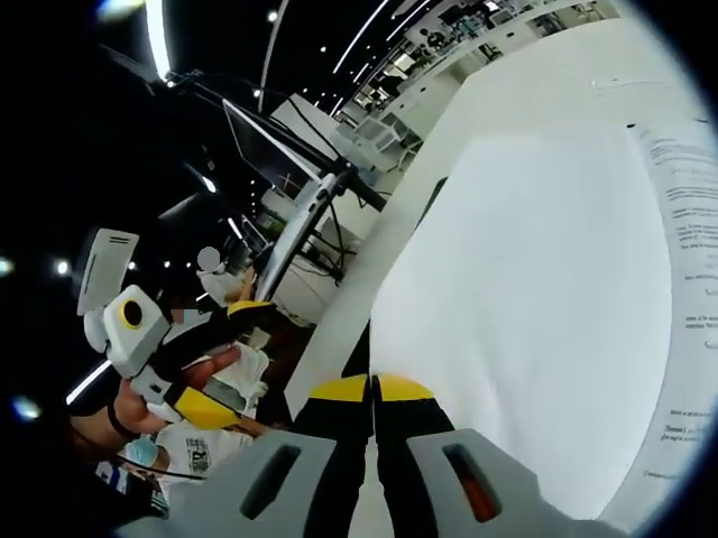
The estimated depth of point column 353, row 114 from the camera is 424.7 centimetres.
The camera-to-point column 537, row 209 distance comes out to 15.8 centimetres.
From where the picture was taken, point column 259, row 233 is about 119.3 centimetres away.
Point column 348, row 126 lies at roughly 319.6 centimetres from the camera.
